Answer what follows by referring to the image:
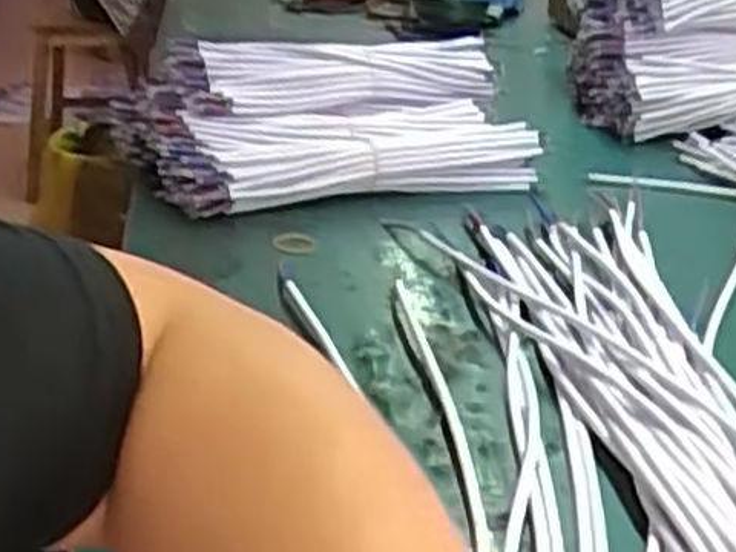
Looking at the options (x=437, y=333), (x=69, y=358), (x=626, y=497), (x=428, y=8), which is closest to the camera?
(x=69, y=358)

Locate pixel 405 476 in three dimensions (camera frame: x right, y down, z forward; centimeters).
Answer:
(1.0, 5.4, 29.1)

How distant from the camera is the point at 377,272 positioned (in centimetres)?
78.5

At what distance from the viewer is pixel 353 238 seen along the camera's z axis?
849 millimetres

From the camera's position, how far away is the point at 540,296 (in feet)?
2.292

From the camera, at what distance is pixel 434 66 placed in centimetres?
106.5

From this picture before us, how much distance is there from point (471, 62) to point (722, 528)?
0.706 meters

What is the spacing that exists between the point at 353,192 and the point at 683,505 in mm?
514

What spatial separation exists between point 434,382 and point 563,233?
246 mm

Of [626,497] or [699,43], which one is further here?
[699,43]

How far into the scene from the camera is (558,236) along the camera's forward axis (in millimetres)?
826

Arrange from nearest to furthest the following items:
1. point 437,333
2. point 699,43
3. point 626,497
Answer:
point 626,497, point 437,333, point 699,43

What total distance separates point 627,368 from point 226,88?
537 millimetres

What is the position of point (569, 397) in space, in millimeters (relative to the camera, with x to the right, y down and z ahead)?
(111, 67, 595)

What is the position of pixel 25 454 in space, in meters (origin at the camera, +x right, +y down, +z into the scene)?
(-0.090, 0.047, 0.286)

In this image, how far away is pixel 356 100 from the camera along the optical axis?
102.7 cm

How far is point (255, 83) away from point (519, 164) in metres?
0.256

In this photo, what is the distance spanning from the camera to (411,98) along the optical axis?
1.053 m

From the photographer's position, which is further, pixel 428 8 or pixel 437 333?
pixel 428 8

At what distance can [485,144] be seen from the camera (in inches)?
38.88

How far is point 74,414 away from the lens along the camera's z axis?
11.57 inches

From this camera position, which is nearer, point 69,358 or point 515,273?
point 69,358

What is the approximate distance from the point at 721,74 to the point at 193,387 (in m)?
0.987
